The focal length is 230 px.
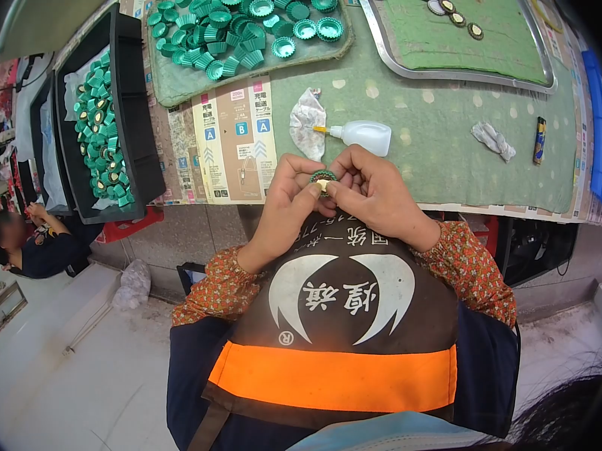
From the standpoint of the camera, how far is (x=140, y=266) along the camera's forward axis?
167.5 centimetres

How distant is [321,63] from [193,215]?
132.6 centimetres

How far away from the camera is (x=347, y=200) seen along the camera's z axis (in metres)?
0.243

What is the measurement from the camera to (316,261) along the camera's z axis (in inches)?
10.76

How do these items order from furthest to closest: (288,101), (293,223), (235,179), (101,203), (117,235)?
(117,235) → (101,203) → (235,179) → (288,101) → (293,223)

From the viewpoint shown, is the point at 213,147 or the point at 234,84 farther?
the point at 213,147

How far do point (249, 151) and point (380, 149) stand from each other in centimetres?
19.2

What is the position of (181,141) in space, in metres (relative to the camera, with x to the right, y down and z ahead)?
(-0.212, -0.151, 0.357)

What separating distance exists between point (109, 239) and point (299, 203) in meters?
1.353

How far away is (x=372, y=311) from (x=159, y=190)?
0.423 m

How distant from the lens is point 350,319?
219mm

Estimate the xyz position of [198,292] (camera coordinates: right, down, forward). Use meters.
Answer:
(-0.165, 0.110, 0.339)

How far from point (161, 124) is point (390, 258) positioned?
439mm

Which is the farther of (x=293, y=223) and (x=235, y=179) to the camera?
(x=235, y=179)

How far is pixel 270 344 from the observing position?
21.1cm

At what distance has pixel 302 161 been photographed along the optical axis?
0.275m

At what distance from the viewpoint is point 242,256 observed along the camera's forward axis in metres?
0.304

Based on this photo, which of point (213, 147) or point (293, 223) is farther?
point (213, 147)

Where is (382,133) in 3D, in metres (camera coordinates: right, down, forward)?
(0.104, -0.115, 0.263)

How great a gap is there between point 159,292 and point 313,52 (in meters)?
2.156

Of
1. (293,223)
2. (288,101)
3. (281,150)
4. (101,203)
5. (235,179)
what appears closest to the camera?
(293,223)

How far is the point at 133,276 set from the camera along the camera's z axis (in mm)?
1577

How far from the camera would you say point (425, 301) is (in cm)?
20.2
